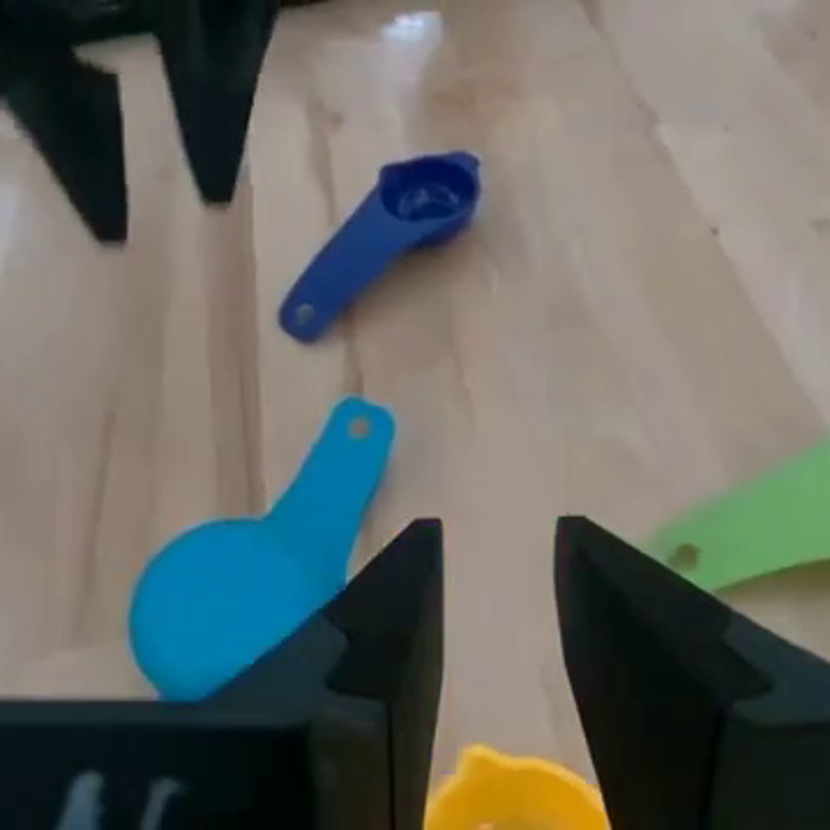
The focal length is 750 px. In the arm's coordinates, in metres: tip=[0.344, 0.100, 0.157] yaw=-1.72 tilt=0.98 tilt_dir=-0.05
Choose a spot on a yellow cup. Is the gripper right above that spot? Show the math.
Yellow cup: at (503, 794)
Where the gripper would land: (522, 744)
Error right in the picture ≈ -0.006 m
Error up in the picture ≈ -0.012 m
Picture right, in the arm's axes = (cos(yaw), sin(yaw)) = (cos(-1.72), sin(-1.72)) = (-0.149, -0.989)
Picture up, in the arm's axes = (-sin(yaw), cos(yaw)) = (0.989, -0.149)
Move = error right * picture right + error up * picture up = -0.006 * (-0.149, -0.989) + (-0.012) * (0.989, -0.149) = (-0.011, 0.008) m
Target = tip + move = (0.344, 0.100) + (-0.011, 0.008) = (0.333, 0.108) m
Length of the move = sqrt((-0.011)^2 + 0.008^2) = 0.014 m
Lined up (within 0.02 m)? 0.014 < 0.02, so yes
